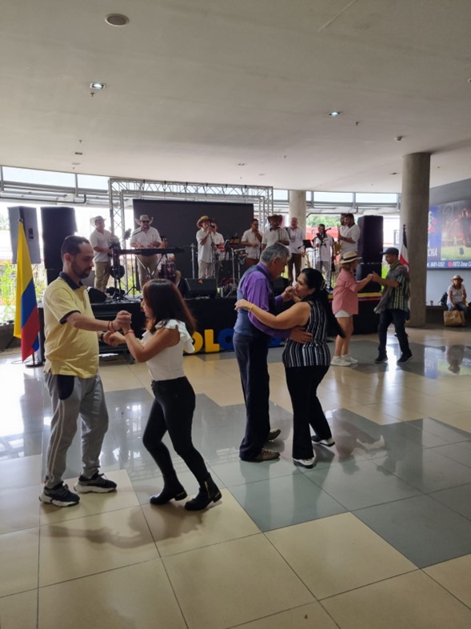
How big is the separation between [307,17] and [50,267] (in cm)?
511

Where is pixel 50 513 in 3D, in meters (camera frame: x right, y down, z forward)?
(-1.06, 1.14, 2.52)

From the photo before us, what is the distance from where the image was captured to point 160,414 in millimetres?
2434

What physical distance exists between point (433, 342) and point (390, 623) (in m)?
6.74

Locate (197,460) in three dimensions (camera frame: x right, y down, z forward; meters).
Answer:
(-0.21, 0.80, 2.41)

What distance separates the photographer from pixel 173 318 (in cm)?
229

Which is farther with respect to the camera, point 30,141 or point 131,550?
point 30,141

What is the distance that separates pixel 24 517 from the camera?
97.6 inches

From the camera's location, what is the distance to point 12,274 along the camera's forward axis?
369 inches

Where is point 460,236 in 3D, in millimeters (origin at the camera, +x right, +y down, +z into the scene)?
(6676, -2316, 13078)

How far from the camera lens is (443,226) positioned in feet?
45.0

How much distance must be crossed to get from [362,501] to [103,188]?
37.5 ft

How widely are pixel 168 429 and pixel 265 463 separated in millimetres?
1036

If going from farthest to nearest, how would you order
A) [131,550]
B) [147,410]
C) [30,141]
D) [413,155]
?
[413,155] > [30,141] > [147,410] > [131,550]

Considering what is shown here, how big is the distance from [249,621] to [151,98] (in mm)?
6238

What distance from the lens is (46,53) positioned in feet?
15.7

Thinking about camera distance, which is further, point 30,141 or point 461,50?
point 30,141

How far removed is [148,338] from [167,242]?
962 cm

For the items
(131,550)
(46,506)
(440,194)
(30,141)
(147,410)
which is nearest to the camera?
(131,550)

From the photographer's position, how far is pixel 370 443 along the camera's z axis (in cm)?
343

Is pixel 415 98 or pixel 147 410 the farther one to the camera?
pixel 415 98

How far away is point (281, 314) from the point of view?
281cm

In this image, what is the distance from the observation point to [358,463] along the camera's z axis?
308 centimetres
